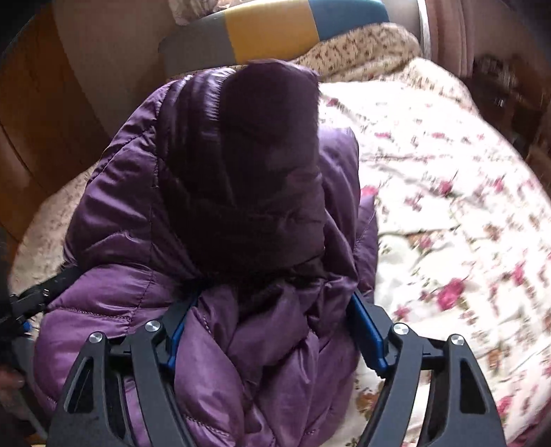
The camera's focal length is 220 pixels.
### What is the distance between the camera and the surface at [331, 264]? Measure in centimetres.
10.1 centimetres

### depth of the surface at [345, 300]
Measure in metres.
0.093 metres

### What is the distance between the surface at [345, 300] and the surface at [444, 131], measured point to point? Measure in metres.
0.338 metres

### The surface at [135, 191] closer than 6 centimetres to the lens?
no

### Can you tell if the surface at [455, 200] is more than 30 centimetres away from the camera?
no

